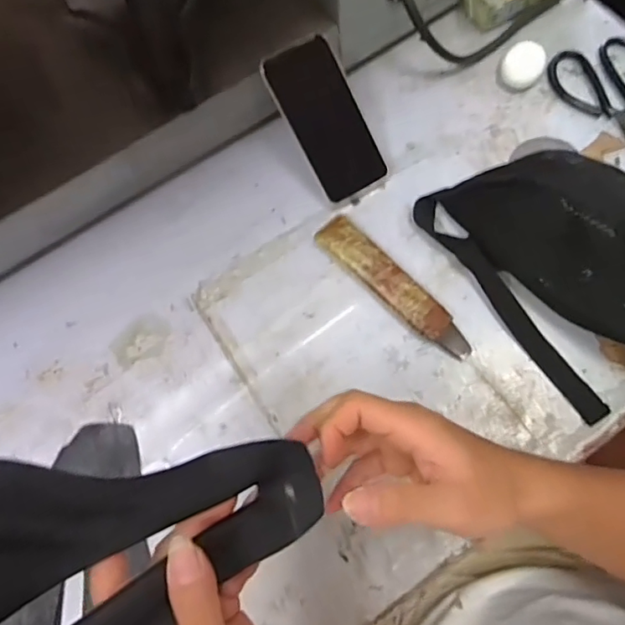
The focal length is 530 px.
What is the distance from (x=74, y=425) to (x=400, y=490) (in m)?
0.348

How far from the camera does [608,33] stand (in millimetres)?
582

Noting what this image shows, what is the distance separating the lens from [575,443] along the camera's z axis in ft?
1.551

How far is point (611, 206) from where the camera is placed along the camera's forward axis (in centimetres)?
44.3

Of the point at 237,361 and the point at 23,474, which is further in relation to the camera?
the point at 237,361

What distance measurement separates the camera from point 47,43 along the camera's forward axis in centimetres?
53.5

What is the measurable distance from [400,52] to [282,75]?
179 mm

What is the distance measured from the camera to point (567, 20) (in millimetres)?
596

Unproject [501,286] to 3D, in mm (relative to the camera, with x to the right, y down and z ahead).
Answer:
(180, -25, 499)

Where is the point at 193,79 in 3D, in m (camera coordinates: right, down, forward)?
(-0.115, -0.225, 0.500)

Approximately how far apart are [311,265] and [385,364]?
0.410ft

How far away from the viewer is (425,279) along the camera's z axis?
534 millimetres

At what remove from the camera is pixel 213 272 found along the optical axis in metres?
0.556

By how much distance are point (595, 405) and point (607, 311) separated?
0.279 ft

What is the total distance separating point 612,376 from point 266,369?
32.0 centimetres

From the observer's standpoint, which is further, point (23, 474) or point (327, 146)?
point (327, 146)

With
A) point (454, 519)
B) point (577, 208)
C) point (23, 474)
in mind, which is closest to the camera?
point (23, 474)

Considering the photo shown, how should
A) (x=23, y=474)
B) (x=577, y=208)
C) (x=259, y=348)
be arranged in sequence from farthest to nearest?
(x=259, y=348)
(x=577, y=208)
(x=23, y=474)

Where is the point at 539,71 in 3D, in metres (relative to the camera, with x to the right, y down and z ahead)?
(0.256, -0.272, 0.571)

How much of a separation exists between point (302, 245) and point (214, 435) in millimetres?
204

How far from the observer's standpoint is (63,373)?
0.541m

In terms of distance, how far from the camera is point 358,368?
51.5 cm

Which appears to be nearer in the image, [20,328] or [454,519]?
[454,519]
